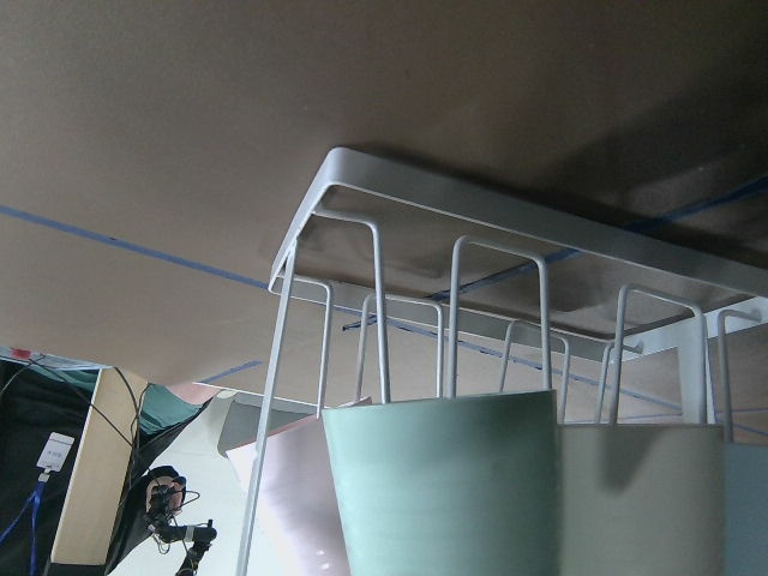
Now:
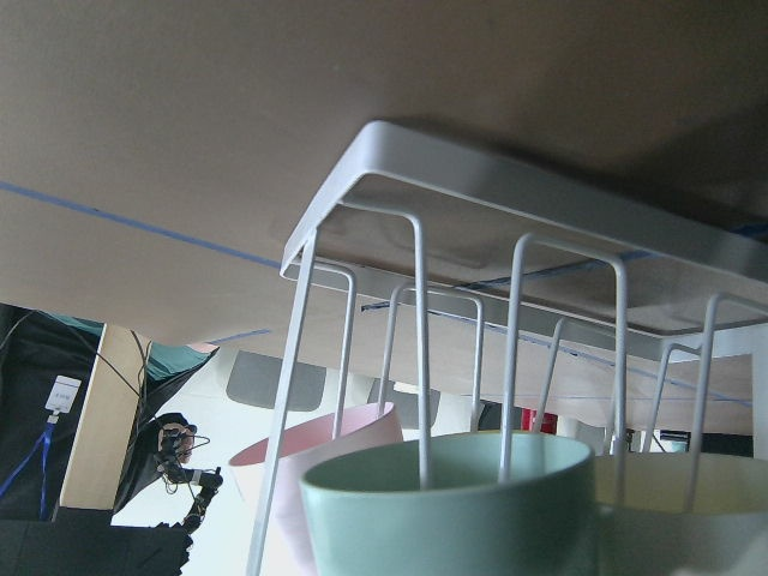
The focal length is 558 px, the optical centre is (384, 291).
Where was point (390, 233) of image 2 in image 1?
[359, 247]
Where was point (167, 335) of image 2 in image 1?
[163, 375]
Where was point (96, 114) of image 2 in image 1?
[124, 151]
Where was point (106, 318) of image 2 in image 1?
[105, 359]
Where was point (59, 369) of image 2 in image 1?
[52, 425]
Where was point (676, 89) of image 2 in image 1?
[544, 114]
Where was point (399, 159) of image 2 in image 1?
[358, 174]
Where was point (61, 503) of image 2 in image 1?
[53, 559]
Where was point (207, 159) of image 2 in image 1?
[208, 185]
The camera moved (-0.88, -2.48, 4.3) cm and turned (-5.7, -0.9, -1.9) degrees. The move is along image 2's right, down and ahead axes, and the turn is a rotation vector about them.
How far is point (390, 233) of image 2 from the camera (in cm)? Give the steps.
Same point in image 1: (359, 247)
Lens distortion: small
With the camera's turn undone = (359, 247) rotated by (5.7, 0.9, 1.9) degrees = (370, 190)
Shift in y = 190 − 233 = -43 px
Pixels from centre = 190 − 291 = -101 px
Depth = (focal length × move down − pixels from centre × move ahead) / shift = (558 × (-2.48) − (-101) × 4.3) / (-43) = (-1383.84 − (-434.3)) / (-43) = -949.54 / (-43) = 22.1 cm
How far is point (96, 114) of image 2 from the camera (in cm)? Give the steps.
Same point in image 1: (124, 151)
Lens distortion: small
With the camera's turn undone = (124, 151) rotated by (5.7, 0.9, 1.9) degrees = (132, 83)
Shift in x = 132 − 96 = 36 px
Pixels from centre = 132 − 384 = -252 px
Depth = (focal length × move right − pixels from centre × move ahead) / shift = (558 × (-0.88) − (-252) × 4.3) / 36 = (-491.04 − (-1083.6)) / 36 = 592.56 / 36 = 16.5 cm
